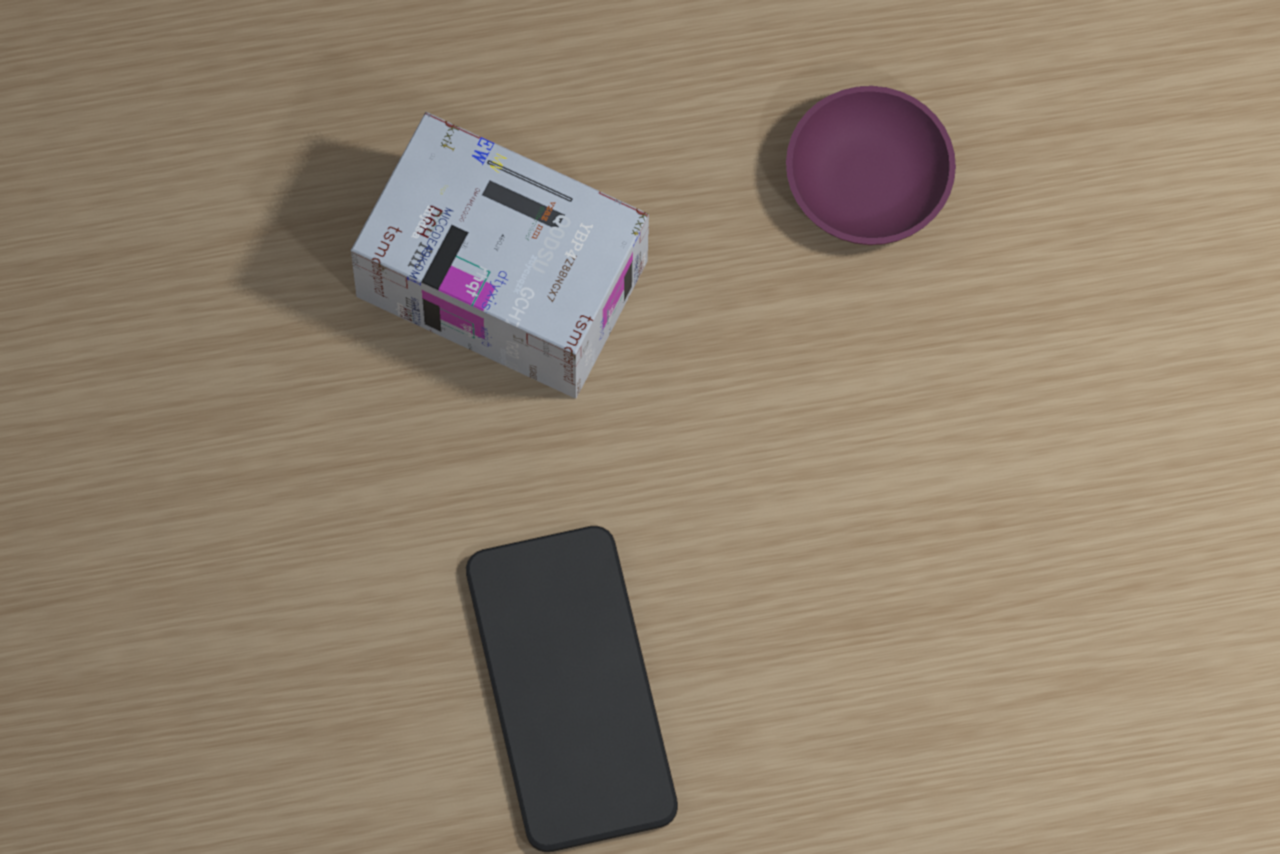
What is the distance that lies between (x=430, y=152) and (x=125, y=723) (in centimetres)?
30.5

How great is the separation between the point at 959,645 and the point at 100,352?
43.4 centimetres

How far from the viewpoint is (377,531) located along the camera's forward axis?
2.51 metres

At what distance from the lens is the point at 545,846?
245.1cm

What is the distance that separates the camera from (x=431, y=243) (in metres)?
2.48

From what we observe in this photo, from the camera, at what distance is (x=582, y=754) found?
2465 millimetres

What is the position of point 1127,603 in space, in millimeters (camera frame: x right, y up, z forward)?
(230, -83, 2500)

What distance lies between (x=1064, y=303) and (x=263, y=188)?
39.1cm

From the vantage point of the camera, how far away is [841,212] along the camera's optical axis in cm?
255.6

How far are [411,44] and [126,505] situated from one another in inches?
10.68

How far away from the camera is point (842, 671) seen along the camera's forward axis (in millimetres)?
2488

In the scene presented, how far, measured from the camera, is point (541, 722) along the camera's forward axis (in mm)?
2470

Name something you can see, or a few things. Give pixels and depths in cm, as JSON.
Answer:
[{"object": "bowl", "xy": [870, 165], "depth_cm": 256.5}]

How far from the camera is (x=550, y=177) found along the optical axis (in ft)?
8.18

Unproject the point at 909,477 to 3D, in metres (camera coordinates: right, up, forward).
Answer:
(0.128, -0.024, 2.518)
